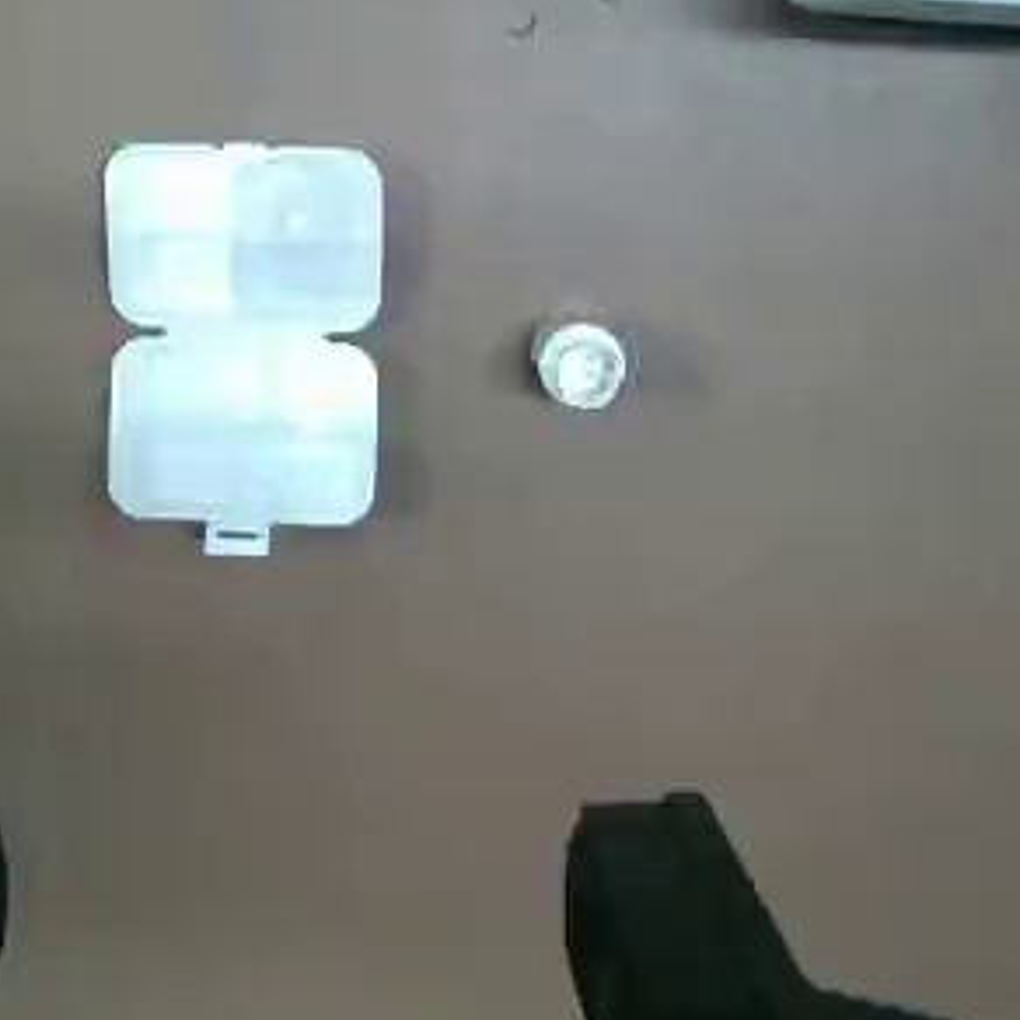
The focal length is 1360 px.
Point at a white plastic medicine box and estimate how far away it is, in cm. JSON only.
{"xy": [242, 246], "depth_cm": 54.3}
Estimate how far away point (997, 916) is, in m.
0.619
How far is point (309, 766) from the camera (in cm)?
60.9
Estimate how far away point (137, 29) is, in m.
0.544
